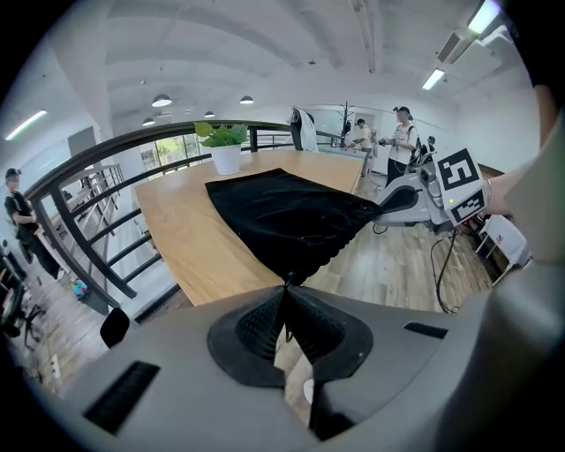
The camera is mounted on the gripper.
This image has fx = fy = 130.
What's the camera depth reading for the bag located at (291, 213)? 19.4 centimetres
how far away is the bag located at (291, 213) from the spot at pixel (297, 236) 4.7 centimetres
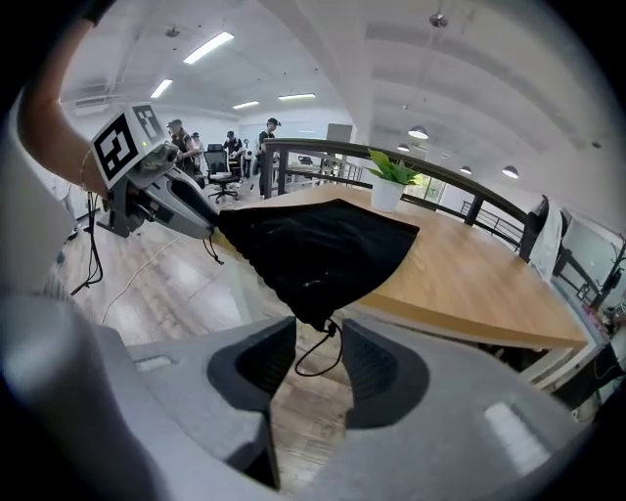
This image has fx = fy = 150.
What's the camera depth reading for the bag located at (318, 245)? 18.1 centimetres
how far away is the bag located at (318, 245) from the spot at pixel (428, 265) 17.7 centimetres
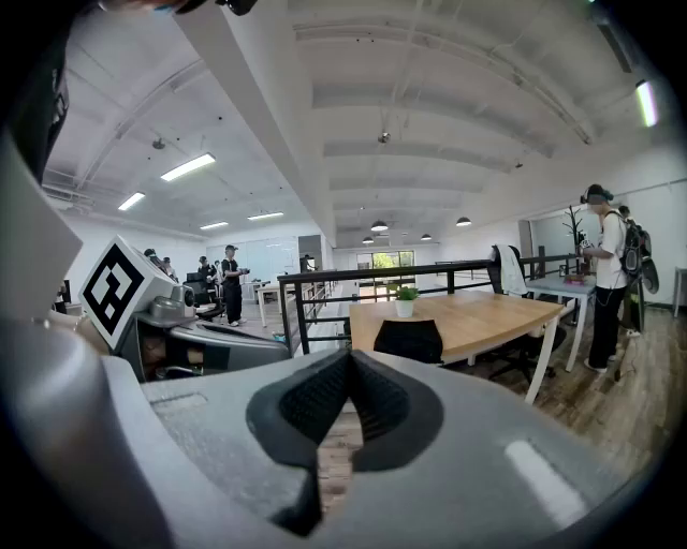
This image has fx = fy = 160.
What's the camera depth reading for the bag located at (409, 340)? 55.5 centimetres
how far away is the spot at pixel (244, 153) from the bag located at (409, 340) 424.7 centimetres
